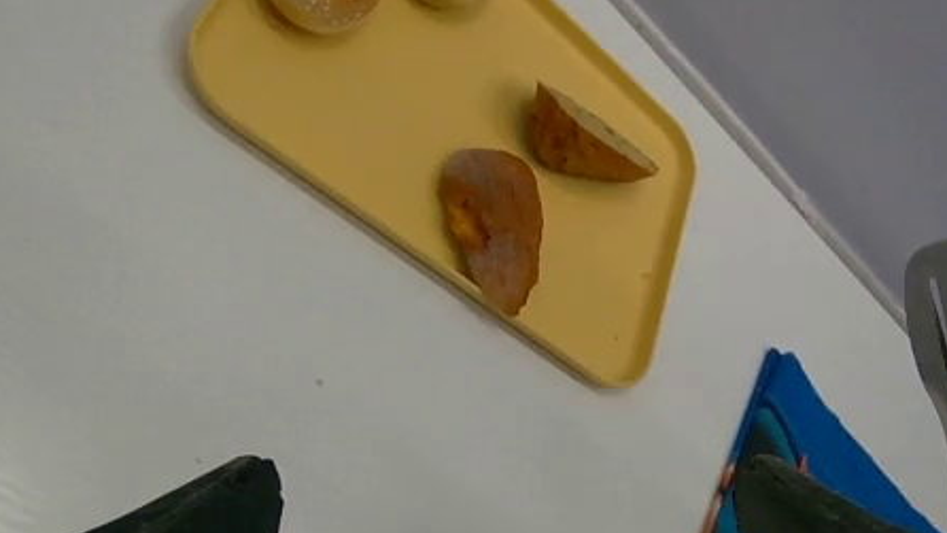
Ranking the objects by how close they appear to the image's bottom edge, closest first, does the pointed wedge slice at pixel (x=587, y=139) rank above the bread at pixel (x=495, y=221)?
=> No.
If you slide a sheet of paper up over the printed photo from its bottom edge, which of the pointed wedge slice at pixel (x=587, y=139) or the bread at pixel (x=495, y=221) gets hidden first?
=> The bread.
